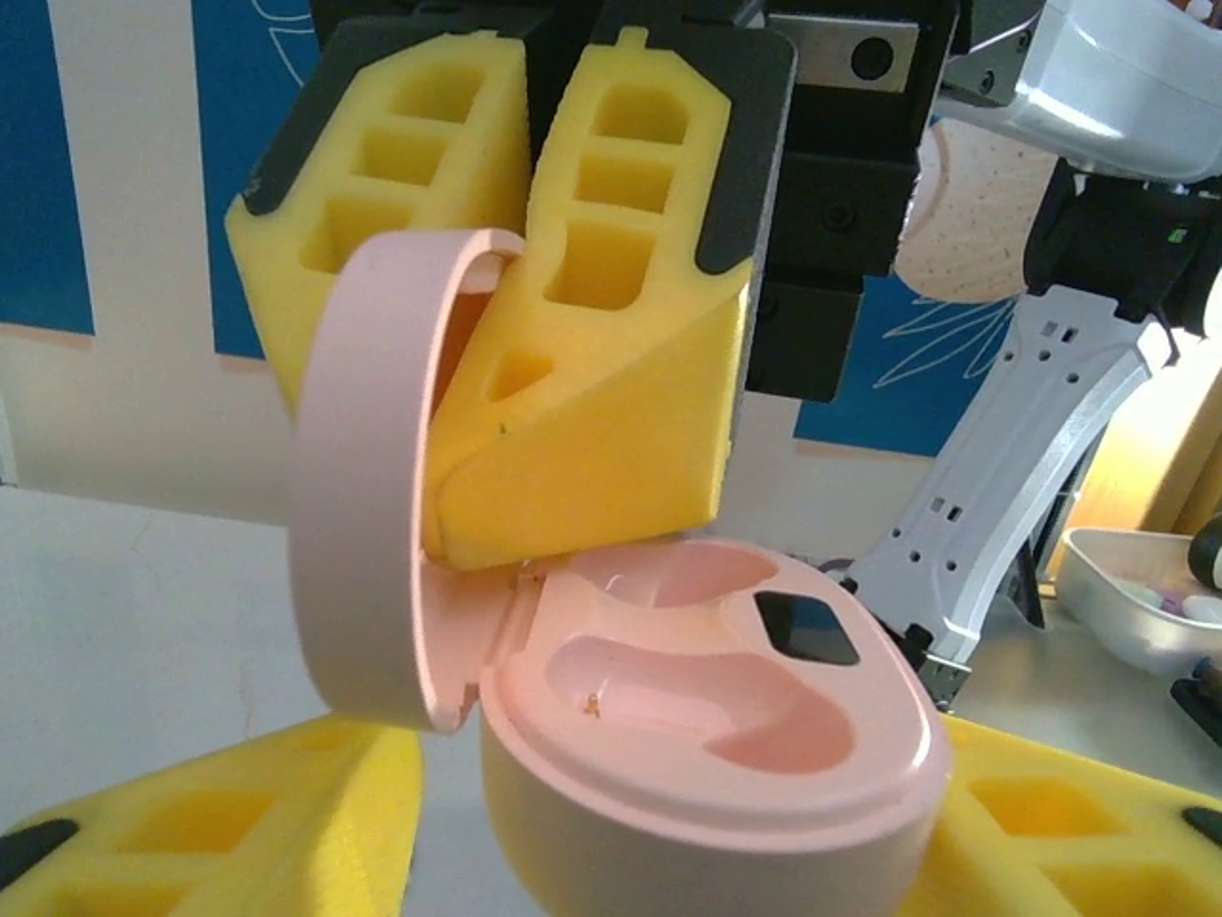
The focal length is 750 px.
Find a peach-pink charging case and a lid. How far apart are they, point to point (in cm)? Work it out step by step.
Peach-pink charging case: at (680, 768), depth ≈ 5.8 cm
Lid: at (396, 629), depth ≈ 5.6 cm
Gap across the image ≈ 2.4 cm
Depth gap = 5.8 − 5.6 = 0.2 cm
Total distance = √(gap across the image² + depth gap²) = √(2.4² + 0.2²) = 2.4 cm
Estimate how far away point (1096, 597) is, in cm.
67.9
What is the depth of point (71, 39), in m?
0.591
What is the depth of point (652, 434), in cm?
7.3
